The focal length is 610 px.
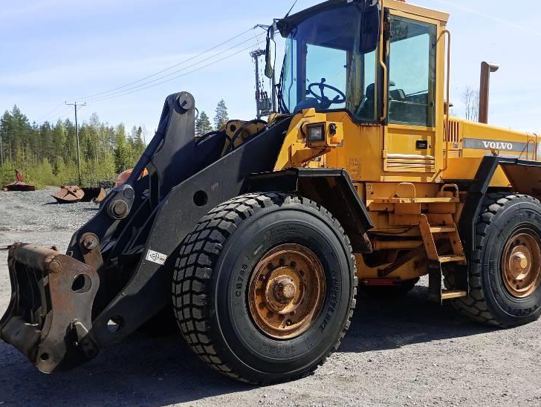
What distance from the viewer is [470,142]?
6544 mm

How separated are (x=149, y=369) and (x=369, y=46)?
3311mm

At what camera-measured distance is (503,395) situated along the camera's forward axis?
4.19 metres

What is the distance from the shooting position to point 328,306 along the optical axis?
4.73 m

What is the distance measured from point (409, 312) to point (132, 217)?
3.57 metres

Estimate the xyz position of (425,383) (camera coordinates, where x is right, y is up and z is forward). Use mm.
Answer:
(1174, -1367, 4496)

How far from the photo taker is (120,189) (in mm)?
4920

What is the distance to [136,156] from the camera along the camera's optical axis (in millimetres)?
73082

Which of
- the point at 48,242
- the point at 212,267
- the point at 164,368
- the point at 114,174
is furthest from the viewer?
the point at 114,174

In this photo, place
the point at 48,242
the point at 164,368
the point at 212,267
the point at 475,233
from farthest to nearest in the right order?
the point at 48,242 > the point at 475,233 > the point at 164,368 > the point at 212,267

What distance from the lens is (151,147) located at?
5226 mm

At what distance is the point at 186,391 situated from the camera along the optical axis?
14.5 feet

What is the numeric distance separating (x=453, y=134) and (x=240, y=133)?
7.75 feet

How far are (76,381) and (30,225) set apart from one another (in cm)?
1890

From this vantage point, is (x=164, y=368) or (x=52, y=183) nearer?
(x=164, y=368)

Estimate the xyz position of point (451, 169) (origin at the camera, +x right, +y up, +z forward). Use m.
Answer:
(1.91, 0.36, 6.32)

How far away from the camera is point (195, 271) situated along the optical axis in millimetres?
4174

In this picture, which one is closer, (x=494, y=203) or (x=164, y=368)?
(x=164, y=368)

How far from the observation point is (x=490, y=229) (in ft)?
19.8

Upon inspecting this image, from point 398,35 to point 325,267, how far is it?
250cm

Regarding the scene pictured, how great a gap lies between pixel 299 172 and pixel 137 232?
1.42 metres

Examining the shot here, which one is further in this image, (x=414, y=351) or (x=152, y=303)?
(x=414, y=351)

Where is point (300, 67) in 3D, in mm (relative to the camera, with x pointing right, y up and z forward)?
(304, 1362, 6100)
